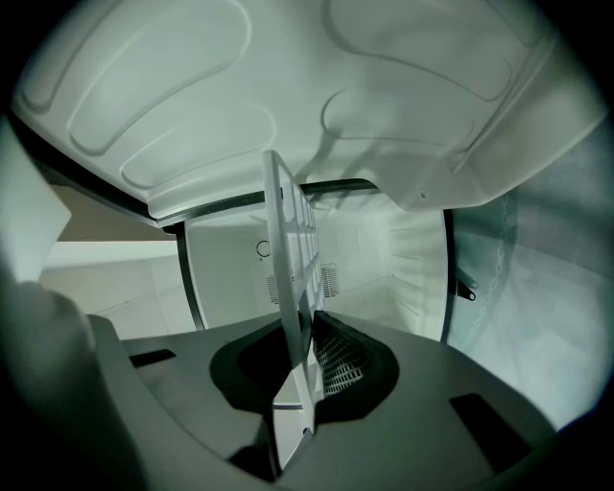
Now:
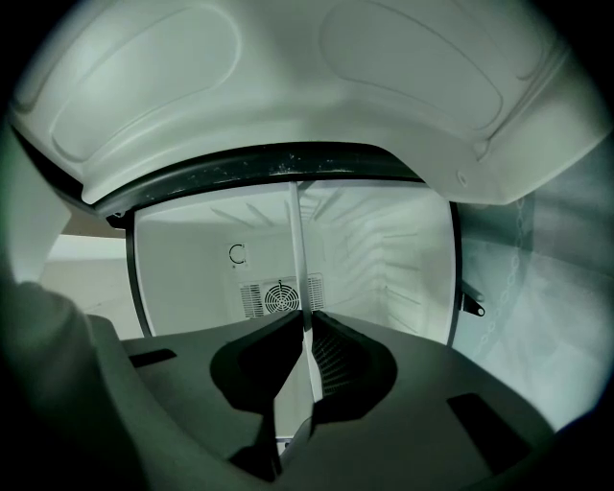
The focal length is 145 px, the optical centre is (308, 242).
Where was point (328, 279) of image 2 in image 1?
[341, 268]
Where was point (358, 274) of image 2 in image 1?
[368, 264]
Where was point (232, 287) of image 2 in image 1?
[259, 276]
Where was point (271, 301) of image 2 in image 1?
hidden
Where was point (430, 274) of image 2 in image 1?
[428, 264]
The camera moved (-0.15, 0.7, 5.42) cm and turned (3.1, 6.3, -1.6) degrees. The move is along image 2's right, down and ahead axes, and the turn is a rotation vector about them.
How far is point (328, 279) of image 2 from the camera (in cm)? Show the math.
Match in image 1: (341, 268)
Lens distortion: small
Without the rotation = (341, 268) rotated by (-3.1, -6.3, 1.6) degrees = (324, 276)
Disparity in x = 324 − 328 = -4 px, too small to triangulate
Estimated depth ≈ 34.2 cm
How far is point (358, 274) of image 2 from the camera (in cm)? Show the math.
Match in image 1: (368, 264)
Lens distortion: small
Without the rotation = (368, 264) rotated by (-3.1, -6.3, 1.6) degrees = (350, 273)
Disparity in x = 350 − 358 = -8 px, too small to triangulate
Estimated depth ≈ 34.9 cm
